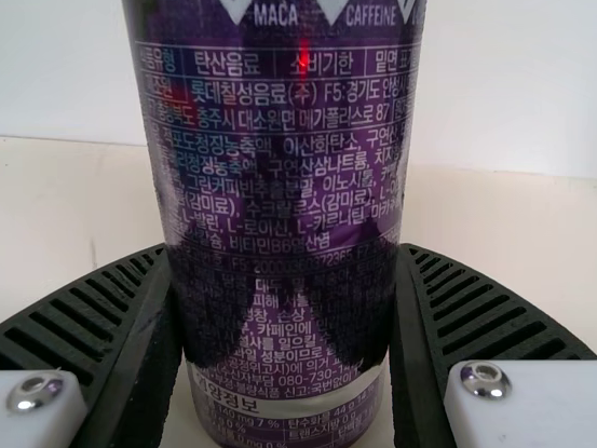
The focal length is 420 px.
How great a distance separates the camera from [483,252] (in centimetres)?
20.1

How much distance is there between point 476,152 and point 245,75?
0.238 m

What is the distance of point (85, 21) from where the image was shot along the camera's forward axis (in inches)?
8.47

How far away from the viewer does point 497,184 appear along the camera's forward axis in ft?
0.838

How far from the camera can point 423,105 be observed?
247 millimetres

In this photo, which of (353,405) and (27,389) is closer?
(27,389)

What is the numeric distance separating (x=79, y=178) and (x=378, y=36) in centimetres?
18.6

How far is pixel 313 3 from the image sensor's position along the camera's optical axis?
0.062 meters

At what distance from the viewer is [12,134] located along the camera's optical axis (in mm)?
245

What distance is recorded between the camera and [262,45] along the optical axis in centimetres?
6.4

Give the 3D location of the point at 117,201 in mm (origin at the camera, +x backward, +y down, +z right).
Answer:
(-199, -11, -84)

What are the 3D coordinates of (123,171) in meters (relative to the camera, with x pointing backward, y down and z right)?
(-0.219, -0.027, -0.089)

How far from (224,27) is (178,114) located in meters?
0.017

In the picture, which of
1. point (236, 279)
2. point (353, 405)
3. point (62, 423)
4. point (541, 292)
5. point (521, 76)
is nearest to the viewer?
point (62, 423)

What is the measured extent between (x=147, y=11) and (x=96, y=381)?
2.49 inches

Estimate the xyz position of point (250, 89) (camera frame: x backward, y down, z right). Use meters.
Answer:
(-0.067, -0.022, -0.008)

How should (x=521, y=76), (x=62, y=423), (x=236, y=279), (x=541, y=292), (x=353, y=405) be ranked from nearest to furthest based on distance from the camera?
(x=62, y=423), (x=236, y=279), (x=353, y=405), (x=541, y=292), (x=521, y=76)

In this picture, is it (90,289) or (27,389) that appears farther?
(90,289)

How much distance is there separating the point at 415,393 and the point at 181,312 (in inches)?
2.26

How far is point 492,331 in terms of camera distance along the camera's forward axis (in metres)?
0.083

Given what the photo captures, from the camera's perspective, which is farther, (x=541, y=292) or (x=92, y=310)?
(x=541, y=292)

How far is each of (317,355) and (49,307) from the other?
0.192 feet

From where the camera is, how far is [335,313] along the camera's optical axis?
9.0 cm
